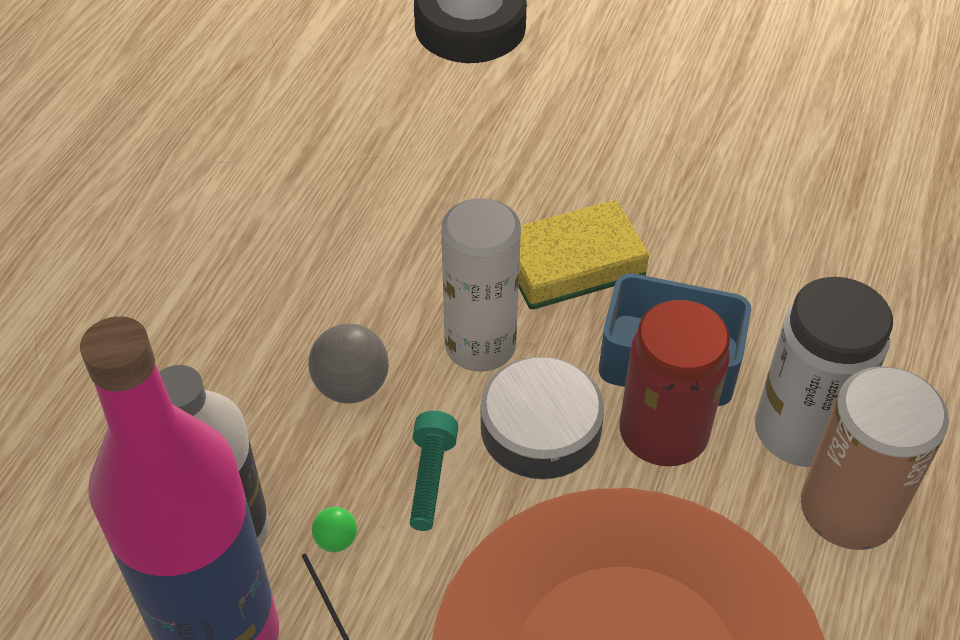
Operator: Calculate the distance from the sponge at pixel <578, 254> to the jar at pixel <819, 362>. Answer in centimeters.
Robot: 23.5 cm.
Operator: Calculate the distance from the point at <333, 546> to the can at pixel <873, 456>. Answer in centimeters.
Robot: 34.2 cm.
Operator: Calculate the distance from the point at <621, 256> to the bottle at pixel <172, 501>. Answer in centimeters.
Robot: 44.9 cm.
